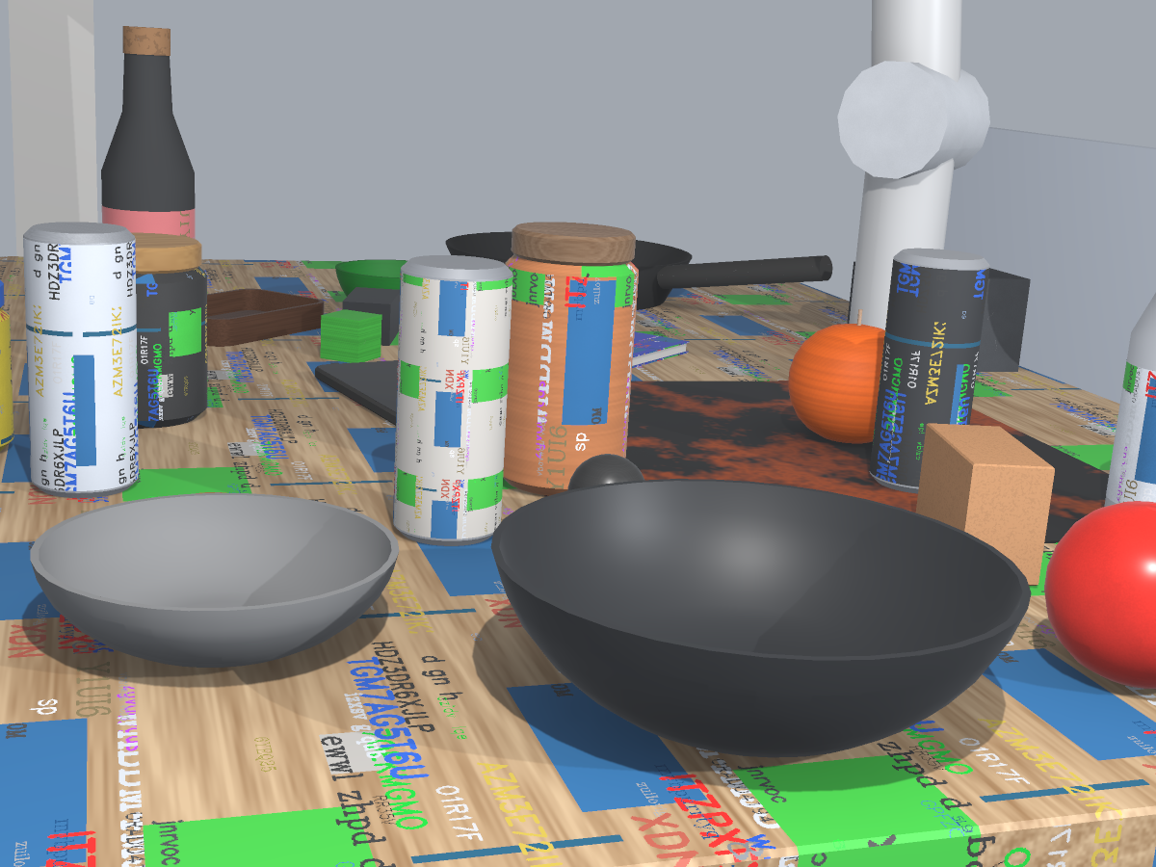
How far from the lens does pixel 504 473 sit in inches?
32.19

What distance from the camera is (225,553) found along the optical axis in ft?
2.134

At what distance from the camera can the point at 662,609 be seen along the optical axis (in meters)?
0.620

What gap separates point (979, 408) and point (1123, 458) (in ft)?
0.944

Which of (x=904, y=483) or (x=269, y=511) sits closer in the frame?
(x=269, y=511)

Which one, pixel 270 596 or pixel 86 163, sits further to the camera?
pixel 86 163

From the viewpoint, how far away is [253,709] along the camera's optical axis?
1.769 ft

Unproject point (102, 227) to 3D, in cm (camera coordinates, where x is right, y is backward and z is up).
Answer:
(-23.8, -75.5, 10.3)

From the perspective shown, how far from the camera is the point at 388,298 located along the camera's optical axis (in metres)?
1.197

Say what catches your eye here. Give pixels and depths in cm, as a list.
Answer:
- jar [567, 350]: 78.3 cm
- block [351, 336]: 110.5 cm

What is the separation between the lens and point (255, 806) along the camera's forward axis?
472mm

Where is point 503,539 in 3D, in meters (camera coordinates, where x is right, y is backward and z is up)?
(-0.028, -0.560, -0.040)

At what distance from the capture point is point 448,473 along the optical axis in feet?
2.333

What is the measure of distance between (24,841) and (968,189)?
141.8 centimetres

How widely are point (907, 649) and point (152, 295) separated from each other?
502 mm

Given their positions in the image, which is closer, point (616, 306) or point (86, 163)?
point (616, 306)

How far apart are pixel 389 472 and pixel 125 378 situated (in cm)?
15.5

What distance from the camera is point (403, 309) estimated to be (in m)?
0.706
